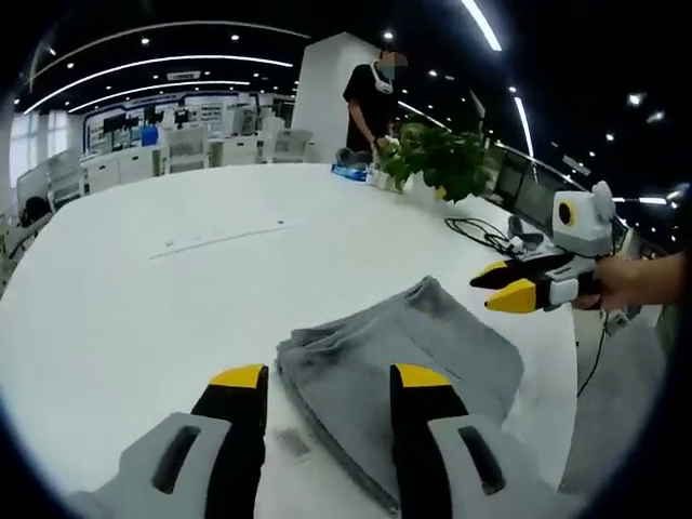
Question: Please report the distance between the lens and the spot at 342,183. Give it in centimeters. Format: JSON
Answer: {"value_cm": 77.7}

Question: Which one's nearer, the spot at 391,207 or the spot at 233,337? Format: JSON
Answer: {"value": "spot at 233,337"}

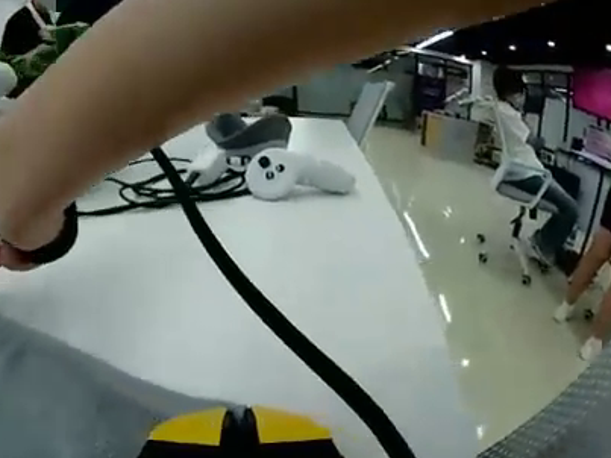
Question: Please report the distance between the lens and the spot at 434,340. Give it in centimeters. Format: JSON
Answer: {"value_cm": 18.3}

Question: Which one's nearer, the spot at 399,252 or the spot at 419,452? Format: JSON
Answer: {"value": "spot at 419,452"}

